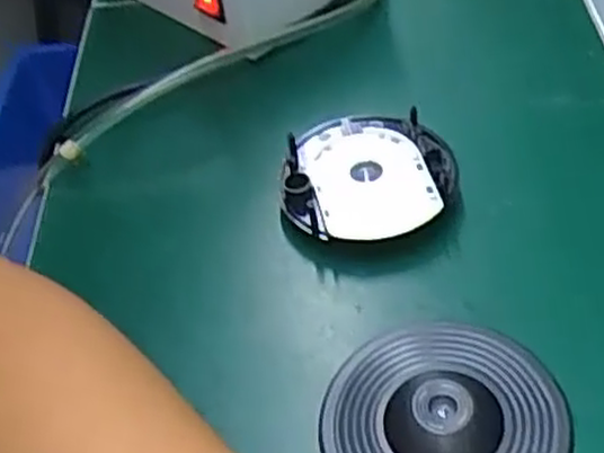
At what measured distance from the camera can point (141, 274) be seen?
464 mm

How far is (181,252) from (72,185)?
0.083 m

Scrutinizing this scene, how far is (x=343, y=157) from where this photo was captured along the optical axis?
1.523 feet

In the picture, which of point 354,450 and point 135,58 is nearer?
point 354,450

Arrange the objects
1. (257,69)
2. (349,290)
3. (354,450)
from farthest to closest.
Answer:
(257,69), (349,290), (354,450)

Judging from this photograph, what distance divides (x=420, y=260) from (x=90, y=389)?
0.609 feet

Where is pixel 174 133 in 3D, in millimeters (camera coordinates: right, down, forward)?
(-78, -57, 516)

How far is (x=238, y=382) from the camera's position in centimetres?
39.8

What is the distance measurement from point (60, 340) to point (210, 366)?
0.287 ft

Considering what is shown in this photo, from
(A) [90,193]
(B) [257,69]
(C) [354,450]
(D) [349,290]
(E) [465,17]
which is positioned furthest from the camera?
(E) [465,17]

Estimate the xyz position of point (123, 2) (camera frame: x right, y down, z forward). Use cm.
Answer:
(-13.2, -16.6, 62.4)

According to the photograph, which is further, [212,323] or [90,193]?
[90,193]

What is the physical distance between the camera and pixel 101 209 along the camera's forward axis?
492 mm

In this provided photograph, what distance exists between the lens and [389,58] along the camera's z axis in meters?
0.580

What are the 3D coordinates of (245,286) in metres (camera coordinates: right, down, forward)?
(-0.030, 0.032, 0.443)

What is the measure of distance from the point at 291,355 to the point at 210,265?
0.089m

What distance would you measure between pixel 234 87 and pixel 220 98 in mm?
17

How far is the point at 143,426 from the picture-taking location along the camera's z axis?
321mm

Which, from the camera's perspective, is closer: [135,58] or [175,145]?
[175,145]

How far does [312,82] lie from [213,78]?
66mm

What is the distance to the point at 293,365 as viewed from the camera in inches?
15.41

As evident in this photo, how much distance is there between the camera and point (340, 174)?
0.455 meters

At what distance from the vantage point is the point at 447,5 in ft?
2.040
